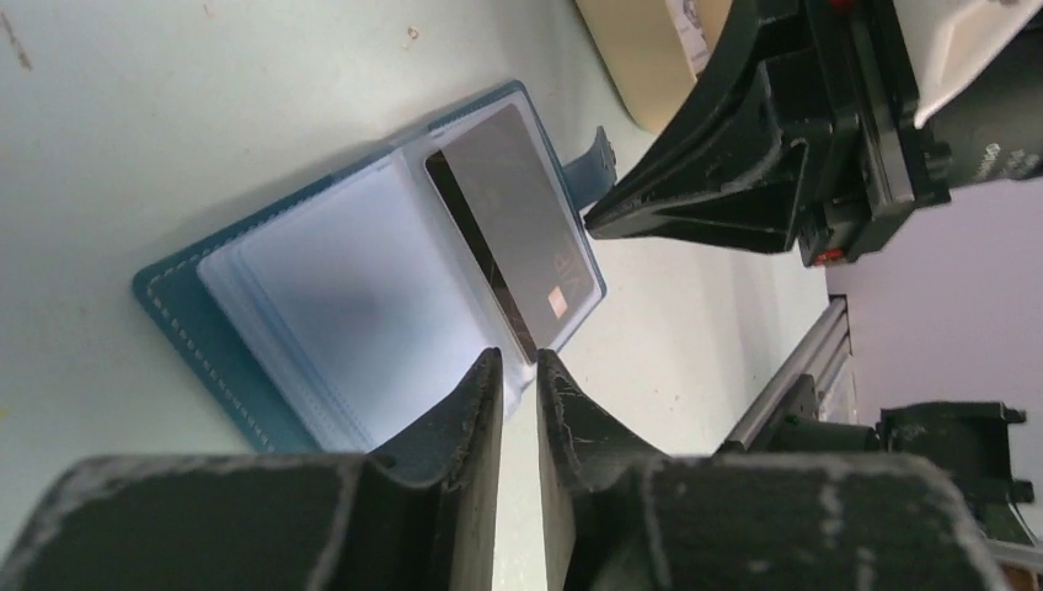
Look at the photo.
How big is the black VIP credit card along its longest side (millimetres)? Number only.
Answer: 85
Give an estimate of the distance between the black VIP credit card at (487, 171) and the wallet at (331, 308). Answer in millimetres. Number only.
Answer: 77
